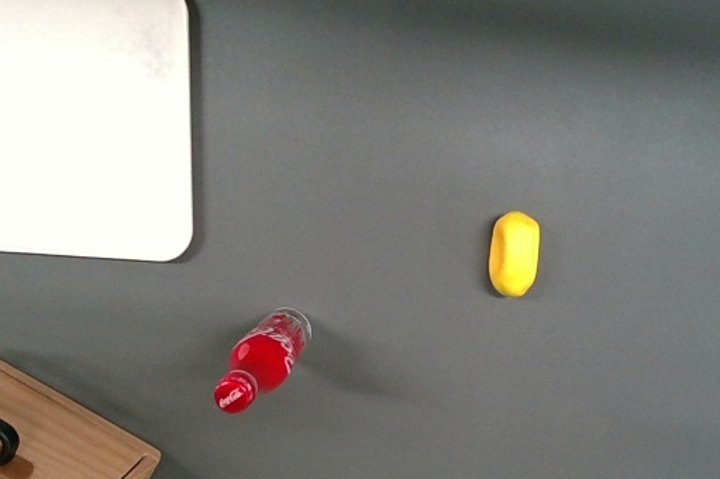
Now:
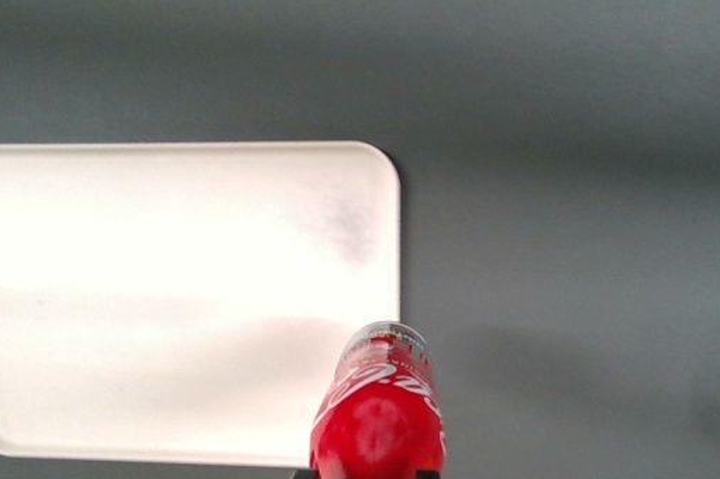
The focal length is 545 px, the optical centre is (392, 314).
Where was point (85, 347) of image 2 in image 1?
out of view
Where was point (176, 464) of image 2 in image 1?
[11, 257]
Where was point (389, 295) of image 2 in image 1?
[184, 112]
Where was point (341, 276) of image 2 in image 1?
[146, 93]
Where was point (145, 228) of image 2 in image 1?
out of view
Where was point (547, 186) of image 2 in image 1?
[313, 23]
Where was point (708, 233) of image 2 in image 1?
[444, 70]
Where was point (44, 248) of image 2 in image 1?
out of view
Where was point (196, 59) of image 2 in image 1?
out of view
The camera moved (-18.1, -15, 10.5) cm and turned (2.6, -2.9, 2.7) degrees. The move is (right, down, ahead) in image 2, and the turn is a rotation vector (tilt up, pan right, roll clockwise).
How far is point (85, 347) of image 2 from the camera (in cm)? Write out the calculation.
Same point in image 1: out of view, so can't triangulate
Depth by eye ≈ 46.5 cm
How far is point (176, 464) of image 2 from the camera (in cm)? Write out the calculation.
Same point in image 1: (11, 257)
Lens distortion: small
Corrected for the turn = (11, 257) rotated by (-2.6, 2.9, -2.7) degrees = (50, 300)
Shift in y = 300 - 464 = -164 px
Pixels from centre = 300 - 314 = -14 px
Depth = (focal length · move down - pixels from centre · move ahead) / shift = (545 · (-15) - (-14) · 10.5) / (-164) = (-8175 - (-147)) / (-164) = -8028 / (-164) = 49.0 cm
